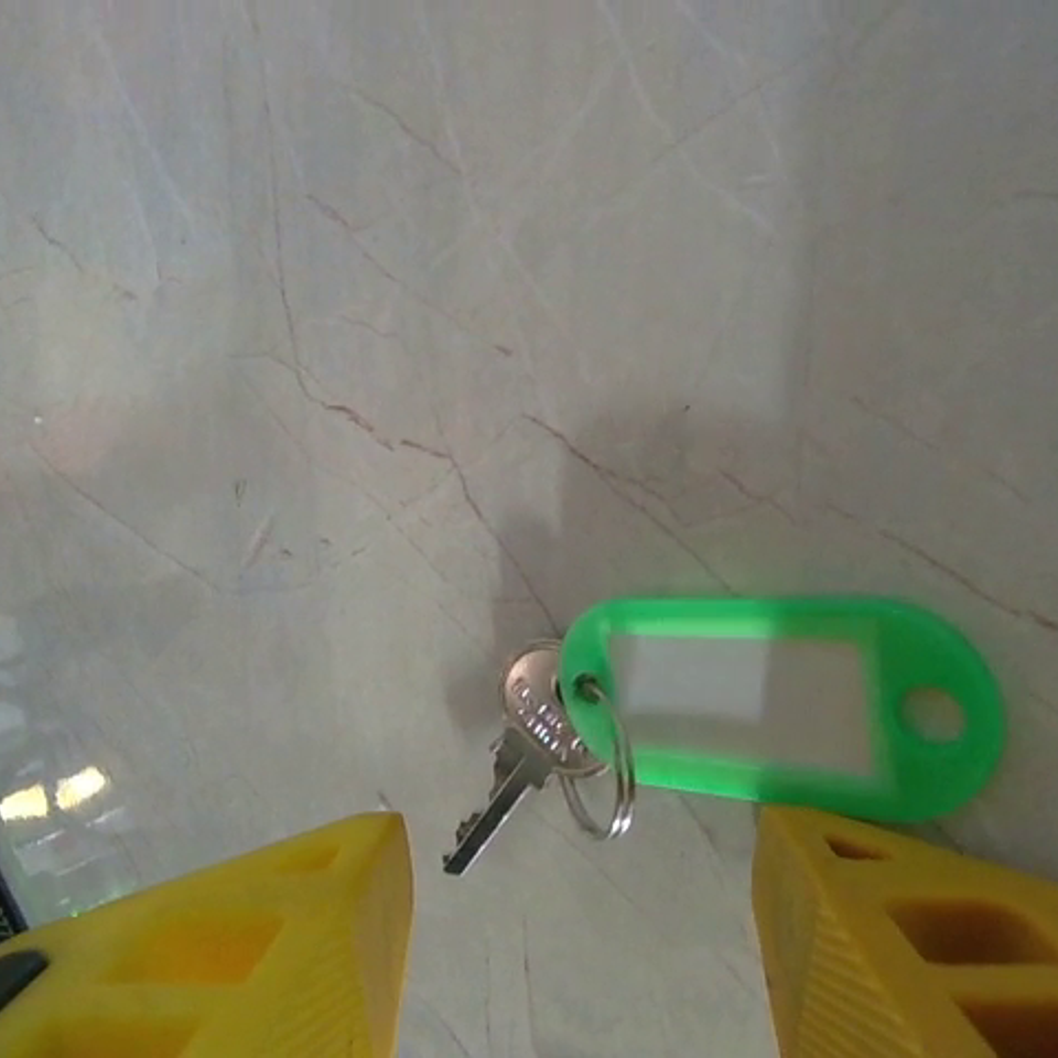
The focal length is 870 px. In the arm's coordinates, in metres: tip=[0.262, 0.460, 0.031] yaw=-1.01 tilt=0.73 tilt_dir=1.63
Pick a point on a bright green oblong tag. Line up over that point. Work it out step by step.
Bright green oblong tag: at (785, 706)
Spot straight below the gripper: (640, 819)
Gap right in the picture ≈ 0.017 m
Gap up in the picture ≈ 0.016 m
Picture right, in the arm's axes = (cos(yaw), sin(yaw)) = (cos(-1.01), sin(-1.01)) = (0.532, -0.847)
Picture up, in the arm's axes = (-sin(yaw), cos(yaw)) = (0.847, 0.532)
Move = gap right × picture right + gap up × picture up = 0.017 × (0.532, -0.847) + 0.016 × (0.847, 0.532) = (0.023, -0.006) m
Goal = tip + move = (0.262, 0.460) + (0.023, -0.006) = (0.285, 0.454) m
Length of the move = √(0.023² + (-0.006)²) = 0.024 m
Already lined up (within 0.02 m)? 0.024 ≥ 0.02, so no
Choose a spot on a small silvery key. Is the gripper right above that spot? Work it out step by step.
Small silvery key: at (523, 772)
Spot straight below the gripper: (640, 819)
Gap right in the picture ≈ -0.020 m
Gap up in the picture ≈ 0.001 m
Picture right, in the arm's axes = (cos(yaw), sin(yaw)) = (cos(-1.01), sin(-1.01)) = (0.532, -0.847)
Picture up, in the arm's axes = (-sin(yaw), cos(yaw)) = (0.847, 0.532)
Move = gap right × picture right + gap up × picture up = -0.020 × (0.532, -0.847) + 0.001 × (0.847, 0.532) = (-0.010, 0.017) m
Goal = tip + move = (0.262, 0.460) + (-0.010, 0.017) = (0.252, 0.477) m
Length of the move = √((-0.010)² + 0.017²) = 0.01972 m
Lined up (within 0.02 m)? 0.01972 < 0.02, so yes
